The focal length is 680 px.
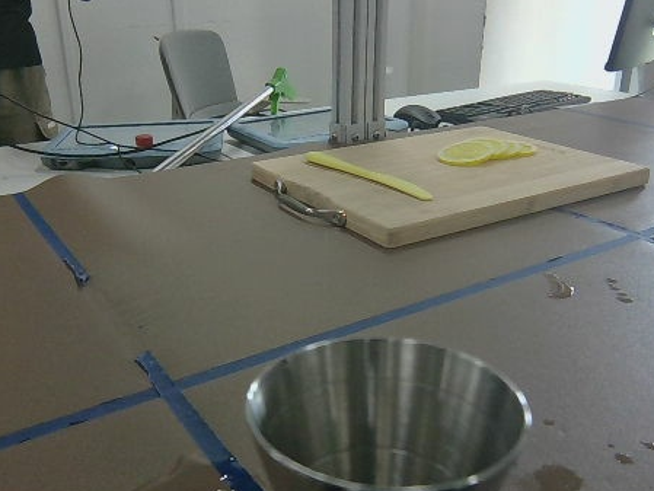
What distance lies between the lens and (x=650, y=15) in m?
1.245

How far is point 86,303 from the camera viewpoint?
0.440 metres

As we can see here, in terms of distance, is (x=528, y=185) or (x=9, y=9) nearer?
(x=528, y=185)

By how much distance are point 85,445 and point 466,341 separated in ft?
0.700

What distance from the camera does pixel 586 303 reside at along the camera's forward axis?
438 millimetres

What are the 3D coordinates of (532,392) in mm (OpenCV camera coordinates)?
(105, 75, 345)

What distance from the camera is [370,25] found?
2.542 feet

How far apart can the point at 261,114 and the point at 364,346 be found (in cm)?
122.2

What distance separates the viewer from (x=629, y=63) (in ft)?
4.143

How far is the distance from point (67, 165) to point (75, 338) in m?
0.786

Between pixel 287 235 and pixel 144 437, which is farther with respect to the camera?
pixel 287 235

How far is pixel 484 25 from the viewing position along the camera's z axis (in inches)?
99.60

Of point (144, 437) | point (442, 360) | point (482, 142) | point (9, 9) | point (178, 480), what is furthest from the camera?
point (9, 9)

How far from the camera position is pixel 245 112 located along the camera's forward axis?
1.251 meters

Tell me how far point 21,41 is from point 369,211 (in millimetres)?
1251

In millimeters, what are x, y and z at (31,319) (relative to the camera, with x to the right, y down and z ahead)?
(-184, 46, 418)

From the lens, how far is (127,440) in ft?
1.017

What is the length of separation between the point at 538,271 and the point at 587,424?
18.1cm

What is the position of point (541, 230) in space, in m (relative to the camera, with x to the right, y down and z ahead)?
(0.177, -0.012, 0.560)

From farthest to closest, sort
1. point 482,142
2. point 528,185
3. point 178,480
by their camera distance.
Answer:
point 482,142 > point 528,185 > point 178,480

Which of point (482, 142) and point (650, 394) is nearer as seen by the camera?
point (650, 394)

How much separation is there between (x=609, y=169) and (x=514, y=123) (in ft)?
1.010

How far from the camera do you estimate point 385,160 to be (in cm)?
69.7
